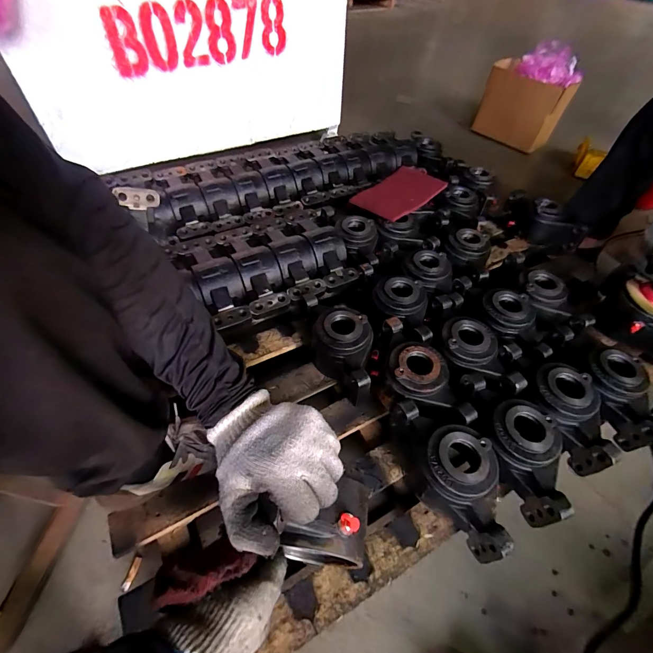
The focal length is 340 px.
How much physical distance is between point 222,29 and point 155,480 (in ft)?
4.063

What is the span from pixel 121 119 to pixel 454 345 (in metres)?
1.173

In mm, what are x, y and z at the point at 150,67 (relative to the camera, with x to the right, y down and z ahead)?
(-510, -748, 973)

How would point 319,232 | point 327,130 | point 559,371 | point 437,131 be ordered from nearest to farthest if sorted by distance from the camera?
point 559,371 < point 319,232 < point 327,130 < point 437,131

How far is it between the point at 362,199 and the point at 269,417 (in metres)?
0.710

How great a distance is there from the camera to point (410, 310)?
25.48 inches

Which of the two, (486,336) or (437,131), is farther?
(437,131)

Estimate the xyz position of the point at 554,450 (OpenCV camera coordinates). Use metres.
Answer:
(0.327, 0.177, 0.483)

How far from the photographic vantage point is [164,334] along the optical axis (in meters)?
0.300

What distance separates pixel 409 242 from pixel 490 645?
74.7 cm

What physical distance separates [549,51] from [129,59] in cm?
160.5

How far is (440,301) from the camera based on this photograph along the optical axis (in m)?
0.683

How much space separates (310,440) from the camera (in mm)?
306

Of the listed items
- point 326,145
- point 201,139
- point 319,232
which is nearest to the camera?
point 319,232

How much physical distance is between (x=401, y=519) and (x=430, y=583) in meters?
0.130

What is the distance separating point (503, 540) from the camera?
41.2 cm

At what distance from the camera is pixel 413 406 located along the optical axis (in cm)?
52.6

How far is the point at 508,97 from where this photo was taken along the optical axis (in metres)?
1.481

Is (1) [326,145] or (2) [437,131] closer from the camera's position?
(1) [326,145]

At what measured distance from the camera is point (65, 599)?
494 mm

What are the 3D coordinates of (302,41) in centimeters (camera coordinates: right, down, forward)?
(-8.9, -105.6, 124.9)

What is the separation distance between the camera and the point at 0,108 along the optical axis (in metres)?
0.211

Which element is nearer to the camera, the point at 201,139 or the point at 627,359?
the point at 627,359
